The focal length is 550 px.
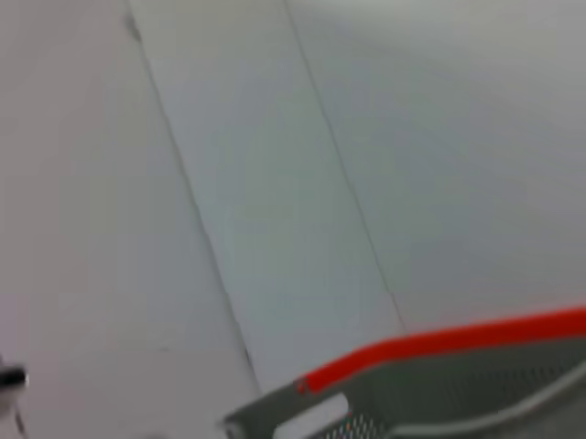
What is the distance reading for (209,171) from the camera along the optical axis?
0.99 metres

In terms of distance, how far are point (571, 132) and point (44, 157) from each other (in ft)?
2.63

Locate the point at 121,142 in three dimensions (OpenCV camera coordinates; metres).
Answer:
(-0.319, -0.142, 1.003)

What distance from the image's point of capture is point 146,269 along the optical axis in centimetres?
96.8

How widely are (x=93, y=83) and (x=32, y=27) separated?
13.7 centimetres

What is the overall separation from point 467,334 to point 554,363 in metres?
0.10

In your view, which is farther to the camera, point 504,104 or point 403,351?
point 403,351

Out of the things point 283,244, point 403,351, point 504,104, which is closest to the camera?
point 504,104

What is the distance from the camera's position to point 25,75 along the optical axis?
95.5 cm

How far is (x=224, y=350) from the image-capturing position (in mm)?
994

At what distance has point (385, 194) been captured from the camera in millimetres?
680

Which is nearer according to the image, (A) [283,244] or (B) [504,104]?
(B) [504,104]

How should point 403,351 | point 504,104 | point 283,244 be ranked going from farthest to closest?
point 283,244 > point 403,351 > point 504,104

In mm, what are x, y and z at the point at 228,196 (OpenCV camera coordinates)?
(-122, -44, 959)

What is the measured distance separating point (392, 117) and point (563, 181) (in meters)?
0.21

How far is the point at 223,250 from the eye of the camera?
1.00 metres

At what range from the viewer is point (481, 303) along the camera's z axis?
1.972ft

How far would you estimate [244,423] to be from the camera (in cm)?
58.7

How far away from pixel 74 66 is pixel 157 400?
0.60 meters

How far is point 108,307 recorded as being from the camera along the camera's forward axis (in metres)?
0.93

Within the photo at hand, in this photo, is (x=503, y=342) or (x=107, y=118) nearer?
(x=503, y=342)

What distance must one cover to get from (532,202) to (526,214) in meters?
0.01

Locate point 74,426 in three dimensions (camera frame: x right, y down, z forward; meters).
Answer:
(-0.344, 0.316, 0.860)
